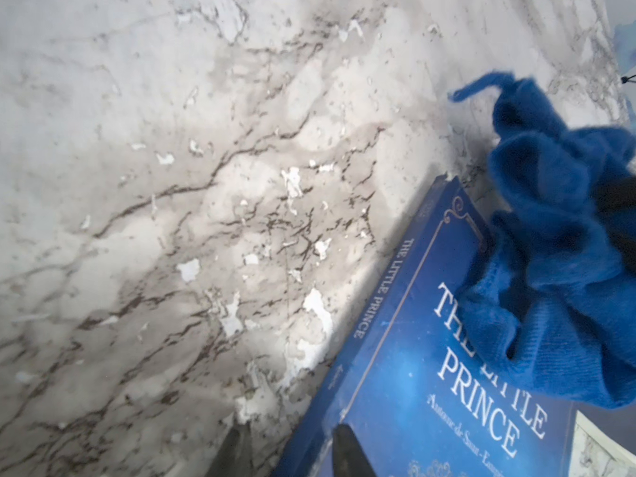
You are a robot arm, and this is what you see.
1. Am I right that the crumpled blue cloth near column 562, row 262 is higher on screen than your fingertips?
yes
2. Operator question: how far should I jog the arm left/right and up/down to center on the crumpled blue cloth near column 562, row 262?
right 10.7 centimeters, up 3.0 centimeters
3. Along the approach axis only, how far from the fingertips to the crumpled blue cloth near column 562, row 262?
4.6 centimeters
